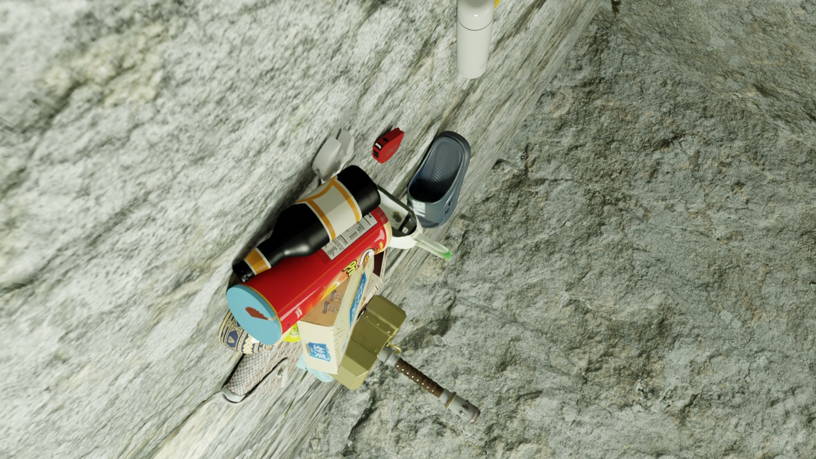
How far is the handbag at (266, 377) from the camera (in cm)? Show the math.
Edge pixels: (221, 389), (300, 357)
Actual size parallel to the image plane ≈ 14.1 cm
Size in pixels = √((300 − 221)² + (389 − 357)²) = 85 px
Focal length ≈ 580 px
Depth = focal length × actual size ÷ size in pixels = 580 × 14.1 ÷ 85 = 96.2 cm
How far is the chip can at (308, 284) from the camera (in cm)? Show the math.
Edge pixels: (235, 318), (391, 234)
Actual size parallel to the image plane ≈ 22.0 cm
Size in pixels = √((391 − 235)² + (318 − 234)²) = 177 px
Depth = focal length × actual size ÷ size in pixels = 580 × 22.0 ÷ 177 = 72.1 cm
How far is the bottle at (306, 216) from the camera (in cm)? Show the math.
Edge pixels: (235, 276), (372, 181)
Actual size parallel to the image plane ≈ 19.0 cm
Size in pixels = √((372 − 235)² + (276 − 181)²) = 167 px
Depth = focal length × actual size ÷ size in pixels = 580 × 19.0 ÷ 167 = 66.0 cm
